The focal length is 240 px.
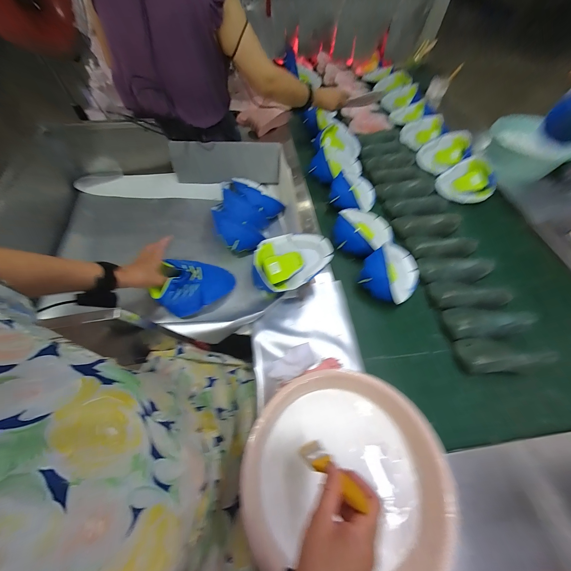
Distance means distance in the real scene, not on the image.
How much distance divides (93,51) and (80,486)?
8.345 feet

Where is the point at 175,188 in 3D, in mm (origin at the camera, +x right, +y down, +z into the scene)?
(-389, -344, 862)

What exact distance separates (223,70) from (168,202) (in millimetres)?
494

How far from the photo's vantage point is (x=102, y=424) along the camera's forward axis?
21.9 centimetres

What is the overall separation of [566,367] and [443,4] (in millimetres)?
2221

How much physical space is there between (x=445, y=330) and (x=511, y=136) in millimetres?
1036

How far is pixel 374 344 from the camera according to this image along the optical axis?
63.9 centimetres

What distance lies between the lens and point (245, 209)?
71.8 cm

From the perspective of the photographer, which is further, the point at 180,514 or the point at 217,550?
the point at 217,550

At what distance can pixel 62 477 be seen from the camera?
0.572ft

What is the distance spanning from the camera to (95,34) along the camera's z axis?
144.5cm

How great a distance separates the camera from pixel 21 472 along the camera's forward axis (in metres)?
0.159

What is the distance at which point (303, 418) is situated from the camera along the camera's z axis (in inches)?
17.64

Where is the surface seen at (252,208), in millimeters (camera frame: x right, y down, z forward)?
(-98, -229, 729)

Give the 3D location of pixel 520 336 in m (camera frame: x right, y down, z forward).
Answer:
(0.640, 0.138, 0.663)

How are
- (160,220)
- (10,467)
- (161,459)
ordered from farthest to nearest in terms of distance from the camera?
(160,220) > (161,459) > (10,467)

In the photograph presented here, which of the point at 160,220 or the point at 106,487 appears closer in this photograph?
the point at 106,487

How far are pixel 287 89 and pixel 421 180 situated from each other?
0.593 m

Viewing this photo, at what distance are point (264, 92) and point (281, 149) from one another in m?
0.203

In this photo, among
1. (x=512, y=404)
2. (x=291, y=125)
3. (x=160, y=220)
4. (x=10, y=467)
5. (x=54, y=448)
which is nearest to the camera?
(x=10, y=467)

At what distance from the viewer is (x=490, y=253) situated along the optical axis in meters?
0.811

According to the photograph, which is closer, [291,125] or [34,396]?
[34,396]

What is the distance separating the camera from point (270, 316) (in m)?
0.626
